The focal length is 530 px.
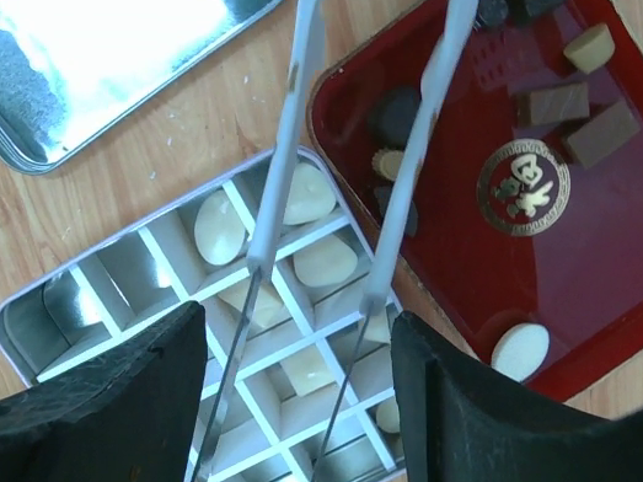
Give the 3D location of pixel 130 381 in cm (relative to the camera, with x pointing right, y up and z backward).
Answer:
(-3.3, -2.4, -9.0)

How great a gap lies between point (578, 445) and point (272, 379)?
0.267m

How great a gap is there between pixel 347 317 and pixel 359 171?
0.085m

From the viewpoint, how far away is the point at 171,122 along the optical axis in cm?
29.3

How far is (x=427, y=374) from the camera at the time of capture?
9.6cm

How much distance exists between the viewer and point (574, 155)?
29.1 cm

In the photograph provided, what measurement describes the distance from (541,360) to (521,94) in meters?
0.155

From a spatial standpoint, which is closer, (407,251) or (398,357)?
(398,357)

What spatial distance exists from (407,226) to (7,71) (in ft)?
0.761

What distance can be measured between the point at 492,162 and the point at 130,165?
205mm

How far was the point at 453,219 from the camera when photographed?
30.8 cm

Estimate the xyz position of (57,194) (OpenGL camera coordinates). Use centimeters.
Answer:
(-14.9, 2.6, -29.7)

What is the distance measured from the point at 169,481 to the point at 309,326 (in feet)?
0.509

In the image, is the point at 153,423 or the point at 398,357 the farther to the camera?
the point at 398,357

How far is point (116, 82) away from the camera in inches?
11.24

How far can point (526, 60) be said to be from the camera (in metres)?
0.293

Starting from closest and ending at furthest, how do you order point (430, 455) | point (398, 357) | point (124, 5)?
point (430, 455), point (398, 357), point (124, 5)

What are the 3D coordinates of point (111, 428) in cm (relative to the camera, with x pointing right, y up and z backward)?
(-3.3, -2.9, -8.1)

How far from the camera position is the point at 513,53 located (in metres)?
0.292

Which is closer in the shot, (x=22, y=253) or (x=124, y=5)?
(x=124, y=5)

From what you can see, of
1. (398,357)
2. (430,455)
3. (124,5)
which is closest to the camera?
(430,455)

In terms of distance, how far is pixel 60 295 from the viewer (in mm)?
303

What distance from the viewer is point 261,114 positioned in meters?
0.295
